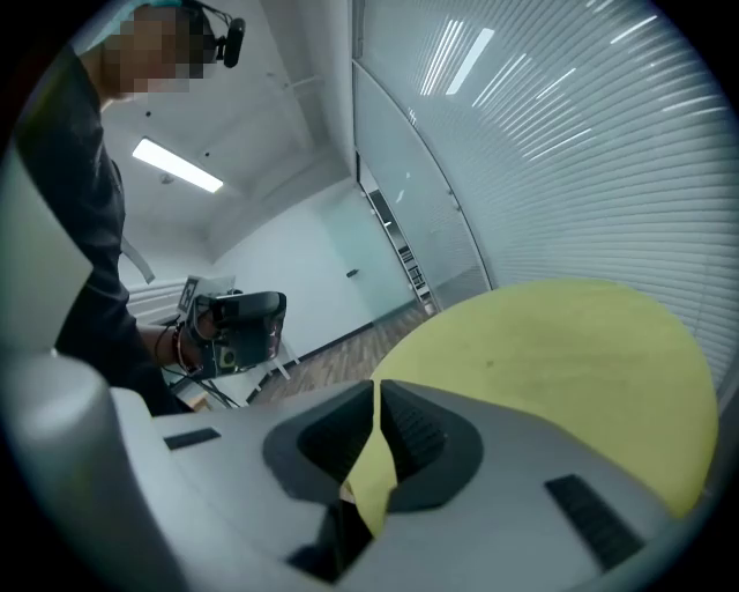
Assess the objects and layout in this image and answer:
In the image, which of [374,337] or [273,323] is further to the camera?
[374,337]

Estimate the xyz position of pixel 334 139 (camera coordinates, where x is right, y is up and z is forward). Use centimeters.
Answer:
(-61.7, 249.5, 225.0)

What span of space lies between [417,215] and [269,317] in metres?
1.42

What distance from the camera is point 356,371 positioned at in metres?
1.82

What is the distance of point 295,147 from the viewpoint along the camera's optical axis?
2.37m

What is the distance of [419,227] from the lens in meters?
1.42

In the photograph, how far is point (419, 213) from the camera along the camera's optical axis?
1289 millimetres

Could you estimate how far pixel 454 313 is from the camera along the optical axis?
0.62 m

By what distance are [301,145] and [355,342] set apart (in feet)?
11.38

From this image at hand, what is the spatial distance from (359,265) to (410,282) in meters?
0.89

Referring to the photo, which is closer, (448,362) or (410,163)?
(448,362)

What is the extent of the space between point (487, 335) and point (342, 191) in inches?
118.64

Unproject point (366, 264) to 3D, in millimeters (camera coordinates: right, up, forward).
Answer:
(-92, 469, 2778)

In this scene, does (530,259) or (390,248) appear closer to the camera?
(530,259)

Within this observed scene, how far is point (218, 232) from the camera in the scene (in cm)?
250.3

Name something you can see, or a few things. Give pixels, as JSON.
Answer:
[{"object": "table", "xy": [577, 359]}]

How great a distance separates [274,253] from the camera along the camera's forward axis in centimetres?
263.5

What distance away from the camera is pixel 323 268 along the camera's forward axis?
2722 millimetres
